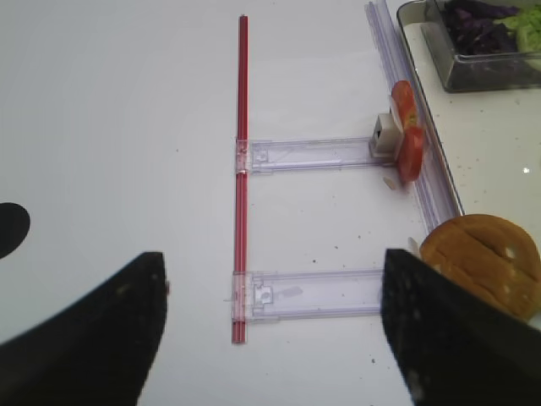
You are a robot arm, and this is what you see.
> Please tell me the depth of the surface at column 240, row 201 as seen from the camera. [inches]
14.1
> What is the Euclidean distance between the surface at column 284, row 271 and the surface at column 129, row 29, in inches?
13.1
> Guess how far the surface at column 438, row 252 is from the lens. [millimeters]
289
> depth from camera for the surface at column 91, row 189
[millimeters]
366
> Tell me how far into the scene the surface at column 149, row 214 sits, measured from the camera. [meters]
0.353
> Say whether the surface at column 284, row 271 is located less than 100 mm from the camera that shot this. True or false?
False.
